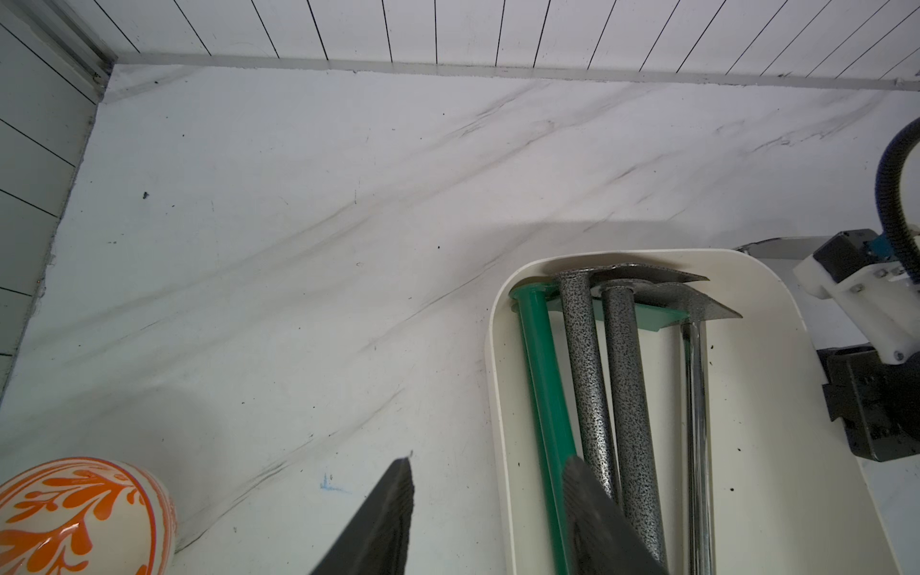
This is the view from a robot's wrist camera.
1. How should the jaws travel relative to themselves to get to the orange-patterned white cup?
20.7 cm to the left, 11.3 cm down, 4.2 cm forward
